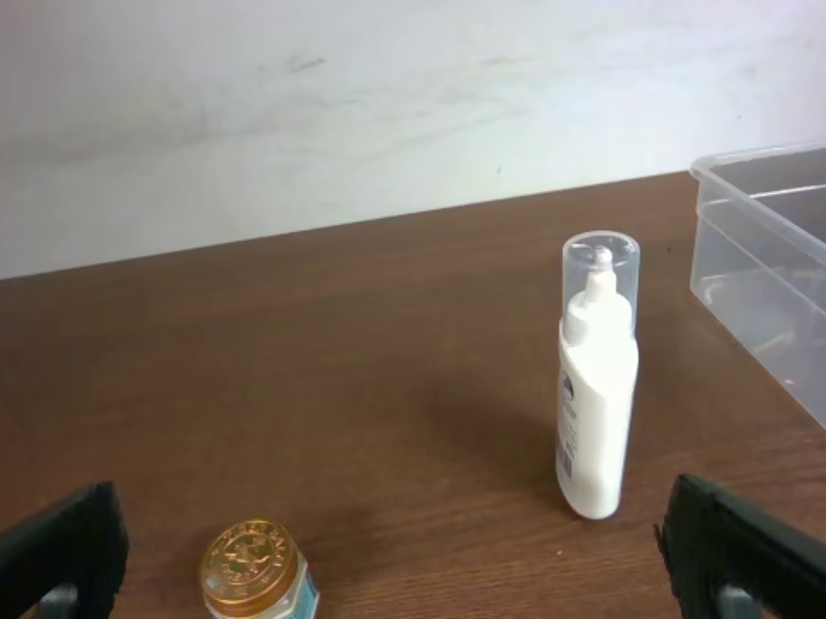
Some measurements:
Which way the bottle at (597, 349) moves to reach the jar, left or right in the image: left.
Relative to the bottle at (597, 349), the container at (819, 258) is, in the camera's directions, 12.7 centimetres to the right, 4.1 centimetres up and 4.7 centimetres forward.
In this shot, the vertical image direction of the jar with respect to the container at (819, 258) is down.
